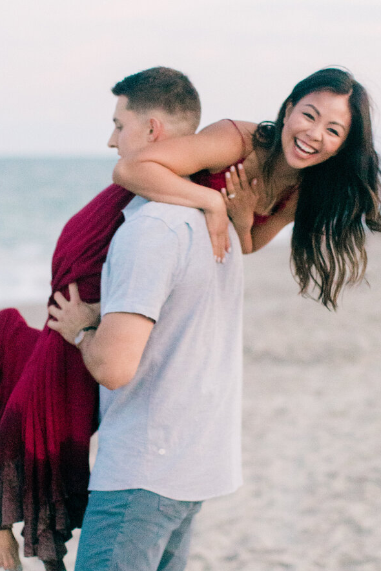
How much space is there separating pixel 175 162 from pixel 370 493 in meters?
3.90

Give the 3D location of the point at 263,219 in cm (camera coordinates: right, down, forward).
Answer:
(20, -18, 250)

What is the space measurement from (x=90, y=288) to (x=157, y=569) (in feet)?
2.41

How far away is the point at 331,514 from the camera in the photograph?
17.2 ft

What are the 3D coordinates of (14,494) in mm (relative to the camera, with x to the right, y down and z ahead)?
(-423, 503, 2210)

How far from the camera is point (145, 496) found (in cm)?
208

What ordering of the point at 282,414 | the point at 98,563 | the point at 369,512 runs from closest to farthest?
1. the point at 98,563
2. the point at 369,512
3. the point at 282,414

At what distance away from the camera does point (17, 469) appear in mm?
2207

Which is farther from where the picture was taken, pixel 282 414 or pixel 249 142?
pixel 282 414

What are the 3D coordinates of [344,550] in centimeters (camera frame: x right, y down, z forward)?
(79, 136, 472)

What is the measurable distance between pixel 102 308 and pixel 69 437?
1.31 feet

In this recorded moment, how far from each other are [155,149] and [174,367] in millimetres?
503

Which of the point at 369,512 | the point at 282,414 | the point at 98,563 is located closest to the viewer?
the point at 98,563

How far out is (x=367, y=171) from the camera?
7.61 feet

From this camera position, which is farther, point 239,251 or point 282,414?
point 282,414

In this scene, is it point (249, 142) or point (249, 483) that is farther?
point (249, 483)

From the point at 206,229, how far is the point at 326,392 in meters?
6.16

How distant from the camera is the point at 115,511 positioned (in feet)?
6.83

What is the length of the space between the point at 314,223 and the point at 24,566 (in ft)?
9.68

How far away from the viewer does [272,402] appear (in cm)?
782

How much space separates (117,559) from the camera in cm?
208

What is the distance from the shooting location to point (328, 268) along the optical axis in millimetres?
2450

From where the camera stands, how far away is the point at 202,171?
90.4 inches
